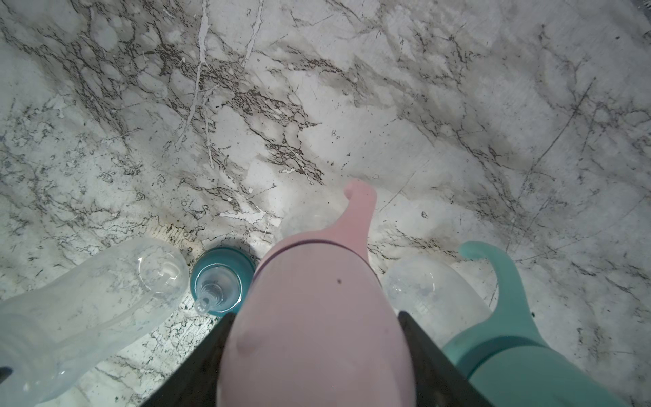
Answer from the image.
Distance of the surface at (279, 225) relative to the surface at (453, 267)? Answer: 7.5 inches
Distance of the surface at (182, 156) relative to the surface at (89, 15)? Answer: 6.1 inches
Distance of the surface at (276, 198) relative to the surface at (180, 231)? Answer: 4.2 inches
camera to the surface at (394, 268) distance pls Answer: 9.6 inches
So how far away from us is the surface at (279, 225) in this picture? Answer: 9.4 inches
